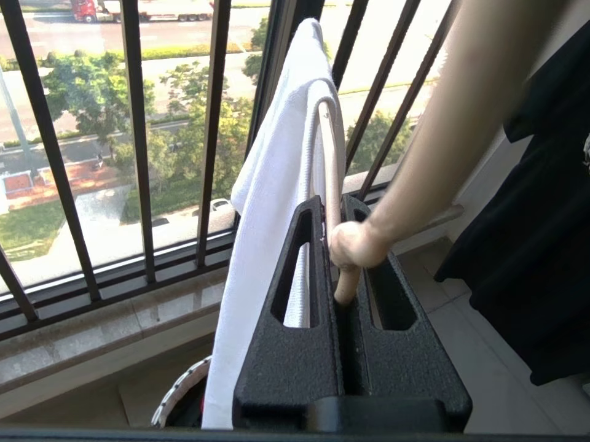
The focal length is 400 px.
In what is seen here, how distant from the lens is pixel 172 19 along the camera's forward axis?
510 millimetres

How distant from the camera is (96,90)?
521mm

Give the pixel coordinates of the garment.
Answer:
(277, 183)

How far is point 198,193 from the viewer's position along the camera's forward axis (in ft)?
2.574

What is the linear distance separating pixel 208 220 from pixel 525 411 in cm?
105.5

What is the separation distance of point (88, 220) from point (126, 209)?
0.207 ft

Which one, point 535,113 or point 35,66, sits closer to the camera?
point 35,66

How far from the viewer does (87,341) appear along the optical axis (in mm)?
780

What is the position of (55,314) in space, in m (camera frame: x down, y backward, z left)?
(0.177, -0.748, 0.450)

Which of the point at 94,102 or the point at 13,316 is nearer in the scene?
the point at 94,102

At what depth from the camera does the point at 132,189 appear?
2.239ft

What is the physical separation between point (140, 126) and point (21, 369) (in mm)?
513

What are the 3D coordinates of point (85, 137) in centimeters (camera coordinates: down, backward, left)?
(-11.7, -56.4, 29.3)

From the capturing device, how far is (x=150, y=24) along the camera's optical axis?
498 millimetres

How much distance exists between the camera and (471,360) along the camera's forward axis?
1.178 m

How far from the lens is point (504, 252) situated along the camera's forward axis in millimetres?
786

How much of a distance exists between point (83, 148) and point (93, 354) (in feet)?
1.436
